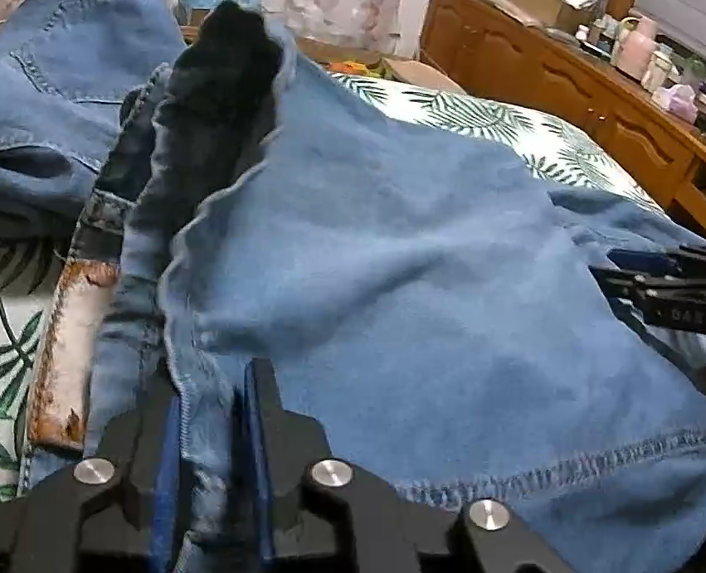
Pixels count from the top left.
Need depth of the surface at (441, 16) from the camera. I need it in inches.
82 in.

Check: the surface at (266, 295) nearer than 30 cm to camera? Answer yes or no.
Yes.

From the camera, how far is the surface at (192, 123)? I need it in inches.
6 in.

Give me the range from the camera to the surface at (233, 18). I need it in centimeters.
12 cm.

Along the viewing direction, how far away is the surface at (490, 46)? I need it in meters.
1.86 m.

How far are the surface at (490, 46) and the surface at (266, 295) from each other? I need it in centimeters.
204 cm.

